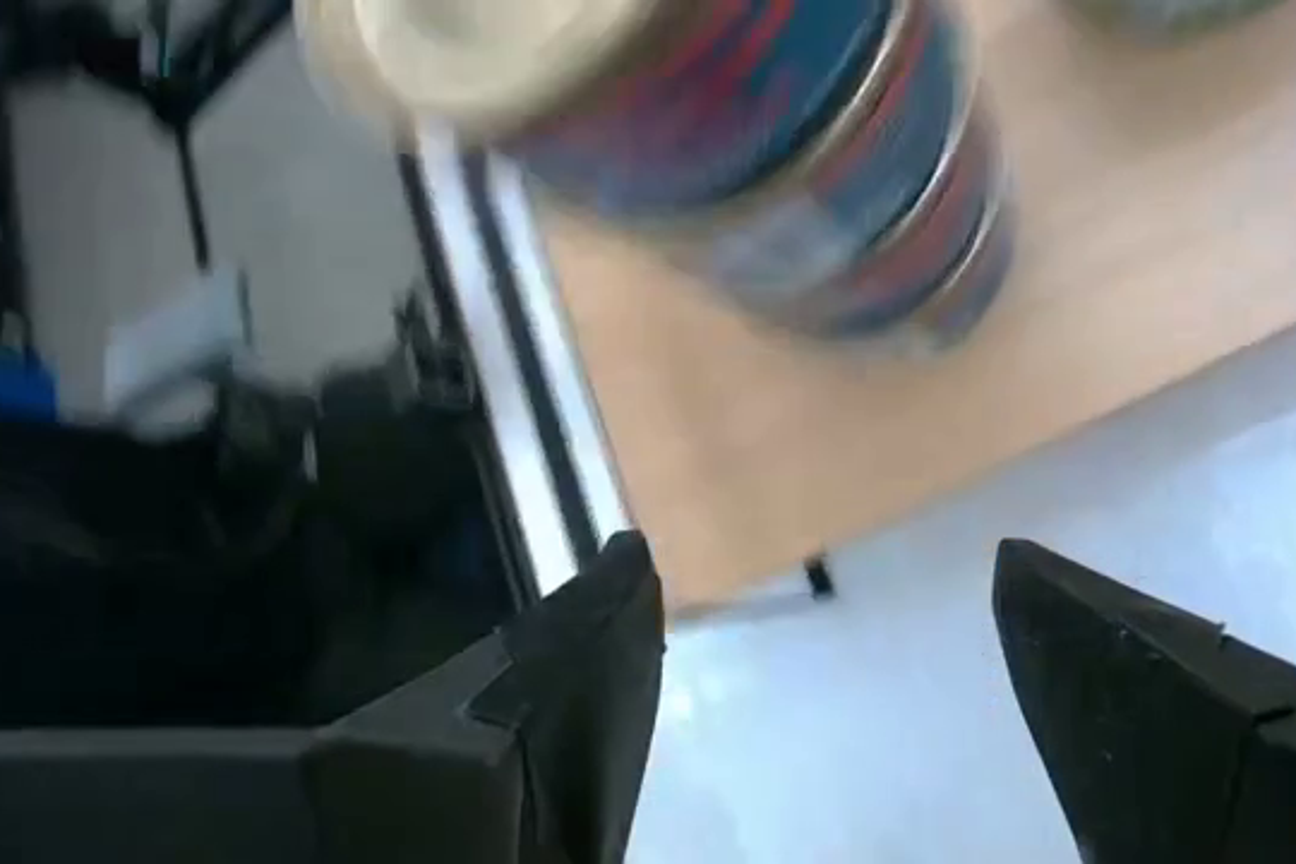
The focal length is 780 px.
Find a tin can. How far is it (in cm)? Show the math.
Location: (786, 236)
Opposite edges: (713, 279), (961, 53)
Apparent span = sqrt((961 - 713)**2 + (279 - 53)**2) = 336 px
Physical span ~ 6.4 cm
Depth = focal length * physical span / apparent span = 780 * 6.4 / 336 = 14.9 cm
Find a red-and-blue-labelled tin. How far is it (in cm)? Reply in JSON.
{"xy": [738, 82], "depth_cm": 10.9}
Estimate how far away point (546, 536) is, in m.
0.492
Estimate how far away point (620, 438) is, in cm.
28.3
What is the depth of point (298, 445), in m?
0.615
